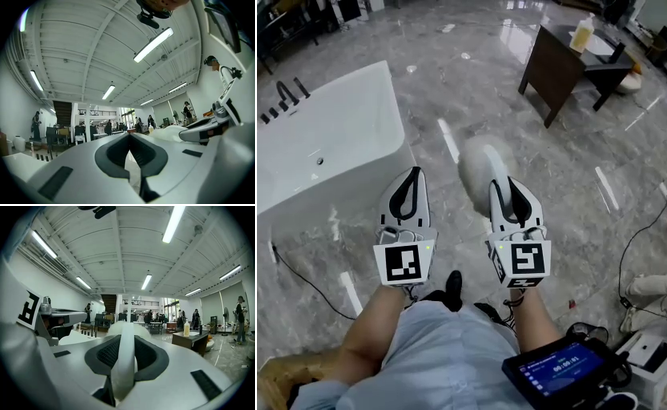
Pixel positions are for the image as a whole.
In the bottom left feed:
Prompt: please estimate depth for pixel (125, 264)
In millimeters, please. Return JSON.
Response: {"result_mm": 1935}

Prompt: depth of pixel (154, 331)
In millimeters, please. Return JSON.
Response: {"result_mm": 3711}

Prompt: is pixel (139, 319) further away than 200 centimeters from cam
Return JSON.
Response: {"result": true}

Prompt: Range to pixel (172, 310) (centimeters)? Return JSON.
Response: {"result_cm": 526.3}

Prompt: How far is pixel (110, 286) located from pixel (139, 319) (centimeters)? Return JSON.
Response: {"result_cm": 281.9}

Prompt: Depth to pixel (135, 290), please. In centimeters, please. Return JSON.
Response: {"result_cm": 417.3}

